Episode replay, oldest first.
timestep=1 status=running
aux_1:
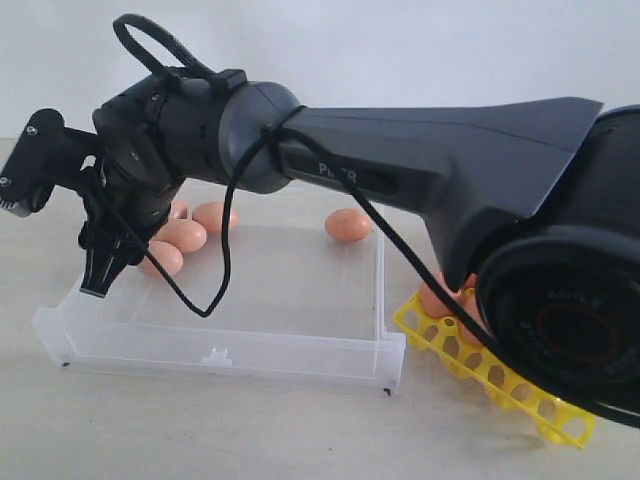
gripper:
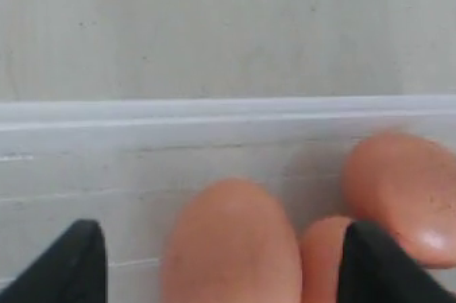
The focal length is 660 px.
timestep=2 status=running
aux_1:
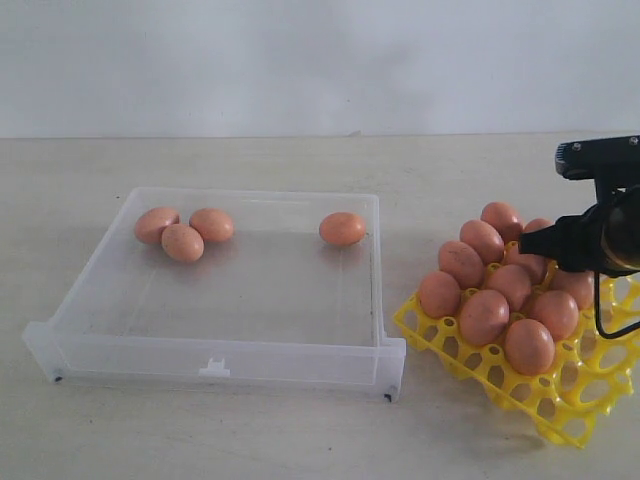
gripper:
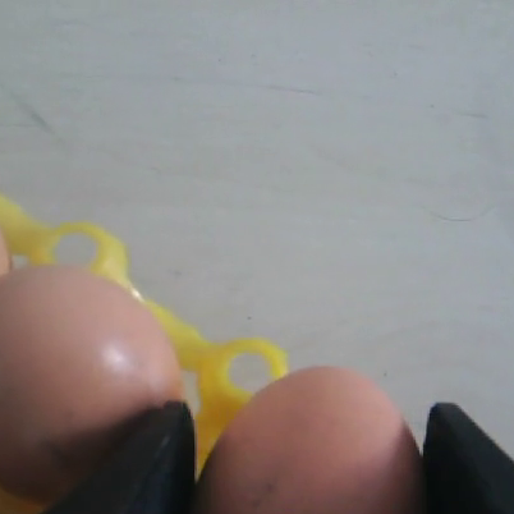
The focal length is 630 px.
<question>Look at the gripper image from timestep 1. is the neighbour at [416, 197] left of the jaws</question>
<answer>Nope</answer>
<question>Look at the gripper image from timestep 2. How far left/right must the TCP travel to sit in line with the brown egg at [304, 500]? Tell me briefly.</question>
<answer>That's 0.1 centimeters to the left.</answer>
